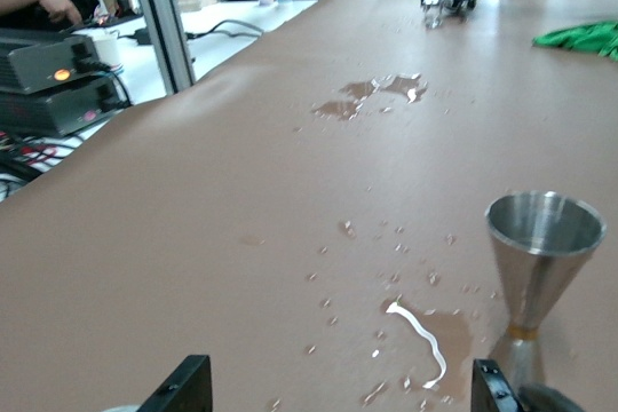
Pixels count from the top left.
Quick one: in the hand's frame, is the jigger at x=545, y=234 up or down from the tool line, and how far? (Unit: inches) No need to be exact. You'd move 2 inches up.
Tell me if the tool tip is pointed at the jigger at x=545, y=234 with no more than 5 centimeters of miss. No.
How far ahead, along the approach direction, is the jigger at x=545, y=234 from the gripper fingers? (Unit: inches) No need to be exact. Roughly 2 inches ahead of the tips.
